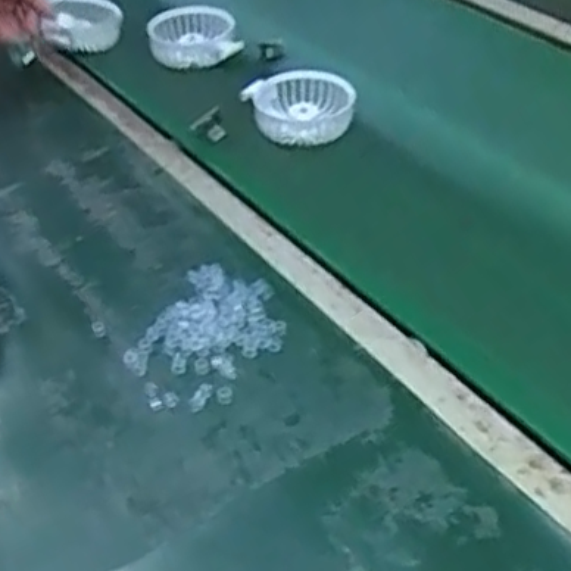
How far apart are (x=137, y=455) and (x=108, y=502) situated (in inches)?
1.49

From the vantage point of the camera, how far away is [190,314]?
1.943 ft

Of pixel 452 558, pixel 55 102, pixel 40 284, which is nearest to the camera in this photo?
pixel 452 558

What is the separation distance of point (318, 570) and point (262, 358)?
0.162 meters

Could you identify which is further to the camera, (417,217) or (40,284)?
(417,217)

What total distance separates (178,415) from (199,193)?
0.780 feet

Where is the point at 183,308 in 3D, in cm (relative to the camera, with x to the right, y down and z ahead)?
(-7.4, 1.7, 59.7)

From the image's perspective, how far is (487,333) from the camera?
685 mm

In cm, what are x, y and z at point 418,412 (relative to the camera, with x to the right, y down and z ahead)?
(8.2, 8.1, 53.5)

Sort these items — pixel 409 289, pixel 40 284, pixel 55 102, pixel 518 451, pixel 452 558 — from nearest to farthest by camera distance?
pixel 452 558, pixel 518 451, pixel 40 284, pixel 409 289, pixel 55 102

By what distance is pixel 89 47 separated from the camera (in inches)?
35.61

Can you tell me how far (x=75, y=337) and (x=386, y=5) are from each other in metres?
0.570

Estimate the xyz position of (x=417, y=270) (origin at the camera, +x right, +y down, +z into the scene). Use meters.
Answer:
(0.108, -0.011, 0.726)

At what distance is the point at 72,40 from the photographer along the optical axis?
0.883 m

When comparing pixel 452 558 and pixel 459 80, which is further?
pixel 459 80

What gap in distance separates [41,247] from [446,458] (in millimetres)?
352

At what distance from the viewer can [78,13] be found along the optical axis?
89.2 centimetres

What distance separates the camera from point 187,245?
0.658m

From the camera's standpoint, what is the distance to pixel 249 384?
1.816 ft

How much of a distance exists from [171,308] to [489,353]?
0.257 m

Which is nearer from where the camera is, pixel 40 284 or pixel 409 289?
pixel 40 284

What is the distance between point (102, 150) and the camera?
75.3 cm

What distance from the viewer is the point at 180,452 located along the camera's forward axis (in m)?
0.511
